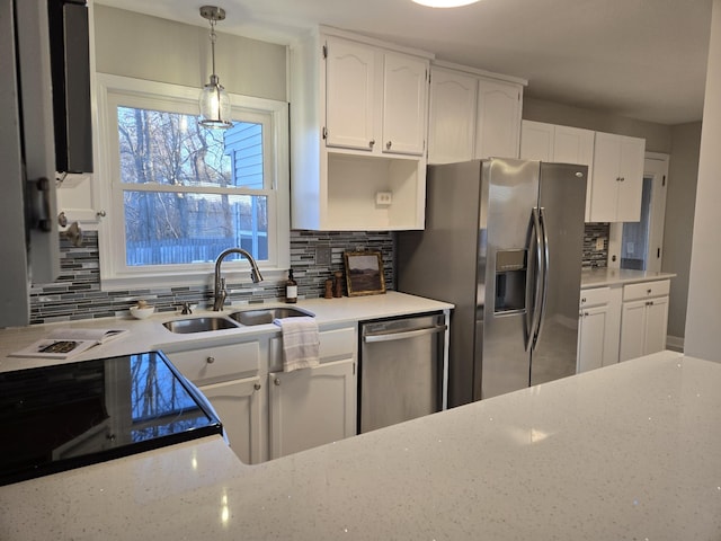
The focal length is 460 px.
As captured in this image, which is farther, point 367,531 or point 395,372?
point 395,372

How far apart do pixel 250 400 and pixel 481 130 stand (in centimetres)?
234

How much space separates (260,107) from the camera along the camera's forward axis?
2727mm

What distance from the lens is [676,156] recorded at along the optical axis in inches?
202

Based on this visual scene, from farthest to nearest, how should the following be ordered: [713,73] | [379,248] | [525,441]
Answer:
[379,248] > [713,73] > [525,441]

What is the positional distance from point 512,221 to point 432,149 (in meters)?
0.71

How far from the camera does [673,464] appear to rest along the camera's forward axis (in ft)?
2.95

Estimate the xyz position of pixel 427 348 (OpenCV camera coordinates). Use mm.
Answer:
(399, 466, 2758)

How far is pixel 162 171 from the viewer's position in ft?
8.25

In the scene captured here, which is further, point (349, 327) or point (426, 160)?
point (426, 160)

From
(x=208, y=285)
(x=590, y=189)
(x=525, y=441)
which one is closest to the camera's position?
(x=525, y=441)

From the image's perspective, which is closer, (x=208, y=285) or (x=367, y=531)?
(x=367, y=531)

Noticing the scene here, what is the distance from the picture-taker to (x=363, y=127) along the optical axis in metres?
2.69

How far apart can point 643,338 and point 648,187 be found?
203 centimetres

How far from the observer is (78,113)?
512 millimetres

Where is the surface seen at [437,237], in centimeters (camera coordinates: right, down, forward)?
(49, -21, 297)

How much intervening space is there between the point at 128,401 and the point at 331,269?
6.30 ft

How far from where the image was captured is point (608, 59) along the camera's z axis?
9.95 feet

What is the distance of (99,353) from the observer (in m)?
1.76

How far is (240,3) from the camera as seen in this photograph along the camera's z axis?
7.29ft

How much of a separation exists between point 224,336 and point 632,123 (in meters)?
4.78

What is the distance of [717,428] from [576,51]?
2.56 meters

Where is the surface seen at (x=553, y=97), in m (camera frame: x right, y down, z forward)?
(1.67, -1.50, 4.02)
